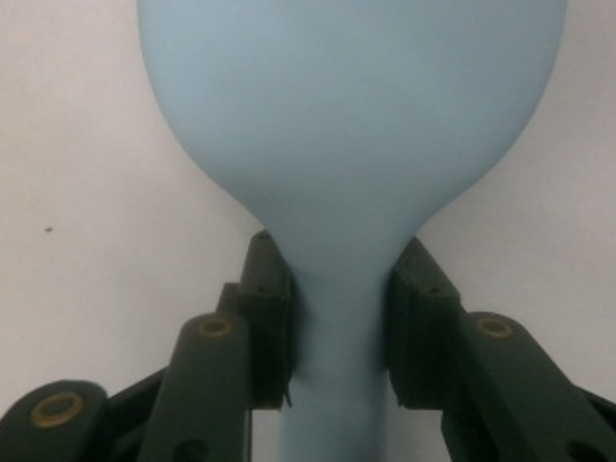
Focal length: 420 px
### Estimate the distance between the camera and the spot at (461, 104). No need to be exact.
70 mm

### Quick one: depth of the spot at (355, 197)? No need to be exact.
75 mm

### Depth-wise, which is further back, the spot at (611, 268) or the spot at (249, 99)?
the spot at (611, 268)

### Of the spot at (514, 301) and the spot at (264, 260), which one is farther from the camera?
the spot at (514, 301)

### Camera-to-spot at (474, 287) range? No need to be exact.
124 mm

